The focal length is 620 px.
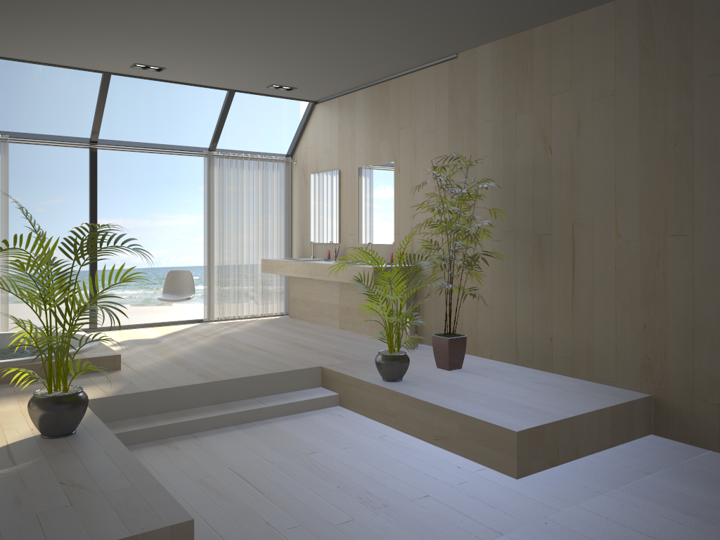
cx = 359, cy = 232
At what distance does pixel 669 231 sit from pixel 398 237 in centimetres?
287

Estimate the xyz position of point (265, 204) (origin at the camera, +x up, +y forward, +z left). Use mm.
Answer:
(367, 8047, 1223)

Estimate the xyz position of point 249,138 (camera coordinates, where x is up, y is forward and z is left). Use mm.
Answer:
(2737, 18029, 3208)

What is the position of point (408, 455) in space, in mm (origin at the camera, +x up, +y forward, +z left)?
(-1363, 3812, -295)

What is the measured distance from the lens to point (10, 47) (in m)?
5.54

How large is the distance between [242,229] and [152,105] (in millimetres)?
10795

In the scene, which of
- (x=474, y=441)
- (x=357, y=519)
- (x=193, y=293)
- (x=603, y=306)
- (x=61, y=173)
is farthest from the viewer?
(x=61, y=173)

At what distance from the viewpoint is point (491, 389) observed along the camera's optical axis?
4355mm

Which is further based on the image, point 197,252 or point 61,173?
point 197,252

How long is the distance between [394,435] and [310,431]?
58 cm

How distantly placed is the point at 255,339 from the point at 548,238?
317cm

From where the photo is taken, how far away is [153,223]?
1714 centimetres

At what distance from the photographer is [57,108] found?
16.1 metres

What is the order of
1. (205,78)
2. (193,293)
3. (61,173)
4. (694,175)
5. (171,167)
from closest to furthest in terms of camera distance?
(694,175), (205,78), (193,293), (61,173), (171,167)

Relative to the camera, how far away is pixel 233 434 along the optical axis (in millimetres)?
4215

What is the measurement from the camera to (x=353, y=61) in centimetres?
600

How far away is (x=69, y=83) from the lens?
53.2ft

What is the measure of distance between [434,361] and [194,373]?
1978 millimetres

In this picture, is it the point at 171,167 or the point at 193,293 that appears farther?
the point at 171,167

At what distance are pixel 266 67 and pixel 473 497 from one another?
14.8 feet

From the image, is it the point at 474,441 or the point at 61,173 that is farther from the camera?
the point at 61,173

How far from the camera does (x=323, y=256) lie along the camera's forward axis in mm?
7688

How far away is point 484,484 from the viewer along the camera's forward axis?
132 inches
